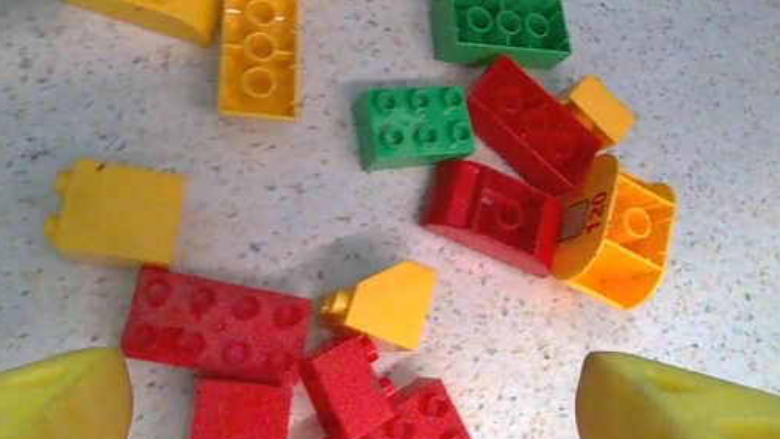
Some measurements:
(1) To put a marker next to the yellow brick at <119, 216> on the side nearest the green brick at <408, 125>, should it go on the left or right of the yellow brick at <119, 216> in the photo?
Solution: Right
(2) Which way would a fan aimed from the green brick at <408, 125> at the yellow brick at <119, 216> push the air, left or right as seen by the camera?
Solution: Left
